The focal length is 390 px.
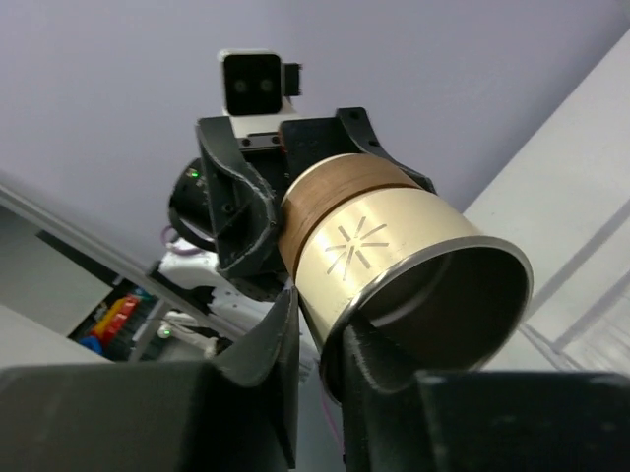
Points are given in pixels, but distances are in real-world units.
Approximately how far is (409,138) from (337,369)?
2.204 feet

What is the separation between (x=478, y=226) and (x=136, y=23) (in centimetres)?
67.7

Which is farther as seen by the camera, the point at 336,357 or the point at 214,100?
the point at 214,100

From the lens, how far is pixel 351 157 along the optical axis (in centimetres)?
16.5

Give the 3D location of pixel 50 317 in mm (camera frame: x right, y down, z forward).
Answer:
(-2276, 628, 3199)

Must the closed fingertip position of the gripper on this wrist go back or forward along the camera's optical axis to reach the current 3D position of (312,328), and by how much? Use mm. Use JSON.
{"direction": "back", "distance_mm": 20}

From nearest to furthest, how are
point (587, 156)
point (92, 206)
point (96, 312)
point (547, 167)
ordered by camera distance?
point (587, 156), point (547, 167), point (92, 206), point (96, 312)

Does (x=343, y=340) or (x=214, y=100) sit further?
(x=214, y=100)

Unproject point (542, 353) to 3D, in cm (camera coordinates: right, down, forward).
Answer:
(24.7, 12.5, 43.1)

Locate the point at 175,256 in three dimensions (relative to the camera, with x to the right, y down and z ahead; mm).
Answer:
(-194, 19, 510)

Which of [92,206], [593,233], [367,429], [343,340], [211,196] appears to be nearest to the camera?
[367,429]

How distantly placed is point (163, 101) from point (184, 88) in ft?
0.149

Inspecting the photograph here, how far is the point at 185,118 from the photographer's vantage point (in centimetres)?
69.6

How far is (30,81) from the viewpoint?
66.1 cm

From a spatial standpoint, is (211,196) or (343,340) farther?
(211,196)

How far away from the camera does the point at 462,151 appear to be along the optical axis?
746 mm

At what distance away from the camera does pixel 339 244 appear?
0.420 feet

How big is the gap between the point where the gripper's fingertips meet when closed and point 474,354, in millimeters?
70

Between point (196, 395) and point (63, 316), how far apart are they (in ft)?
12.935

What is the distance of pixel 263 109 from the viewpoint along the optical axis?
0.909 ft

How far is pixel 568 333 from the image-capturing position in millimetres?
420

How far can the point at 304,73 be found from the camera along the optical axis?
0.680 meters

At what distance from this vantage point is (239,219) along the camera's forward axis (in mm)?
202

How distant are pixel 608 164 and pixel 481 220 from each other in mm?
212

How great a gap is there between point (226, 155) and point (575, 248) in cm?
45.6

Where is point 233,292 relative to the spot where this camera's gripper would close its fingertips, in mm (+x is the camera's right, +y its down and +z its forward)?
(-128, 56, 414)

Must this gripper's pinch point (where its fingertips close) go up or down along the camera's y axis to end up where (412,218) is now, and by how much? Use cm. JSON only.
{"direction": "up", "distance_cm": 2.5}
